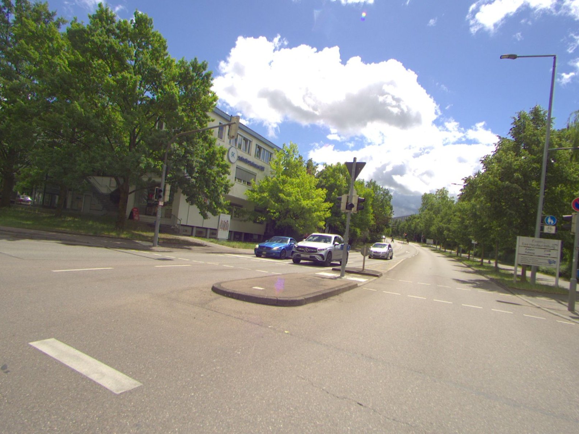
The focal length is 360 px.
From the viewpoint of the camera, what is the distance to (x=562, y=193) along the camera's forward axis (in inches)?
662

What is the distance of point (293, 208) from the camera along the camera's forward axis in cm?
3355

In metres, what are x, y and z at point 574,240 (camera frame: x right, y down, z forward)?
(13.15, 1.05, 16.48)

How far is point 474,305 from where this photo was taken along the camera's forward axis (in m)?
9.77

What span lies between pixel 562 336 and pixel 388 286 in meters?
5.35

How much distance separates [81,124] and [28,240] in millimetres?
6101

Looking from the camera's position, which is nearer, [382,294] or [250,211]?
[382,294]

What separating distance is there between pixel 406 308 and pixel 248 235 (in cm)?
3198

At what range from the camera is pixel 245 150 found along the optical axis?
36504 millimetres

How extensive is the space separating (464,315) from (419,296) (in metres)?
2.37

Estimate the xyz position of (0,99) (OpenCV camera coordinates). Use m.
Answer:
(-16.93, -6.61, 21.08)

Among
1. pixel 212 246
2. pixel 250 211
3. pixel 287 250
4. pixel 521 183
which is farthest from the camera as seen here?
pixel 250 211

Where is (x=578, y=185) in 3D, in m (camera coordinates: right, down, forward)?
(13.75, -1.43, 17.11)

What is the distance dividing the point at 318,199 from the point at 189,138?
16.9 meters

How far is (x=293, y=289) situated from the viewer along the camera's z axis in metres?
8.11

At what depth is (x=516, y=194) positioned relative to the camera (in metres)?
16.5

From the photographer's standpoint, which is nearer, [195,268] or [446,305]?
[446,305]

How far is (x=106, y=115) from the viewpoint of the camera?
73.8 feet

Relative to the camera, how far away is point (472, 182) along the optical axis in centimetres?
1834

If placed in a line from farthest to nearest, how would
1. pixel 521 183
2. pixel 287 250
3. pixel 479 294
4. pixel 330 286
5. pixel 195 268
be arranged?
pixel 287 250, pixel 521 183, pixel 479 294, pixel 195 268, pixel 330 286

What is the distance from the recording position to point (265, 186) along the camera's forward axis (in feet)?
114

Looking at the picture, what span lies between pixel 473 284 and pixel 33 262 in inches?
623

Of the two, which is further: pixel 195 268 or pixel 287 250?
pixel 287 250
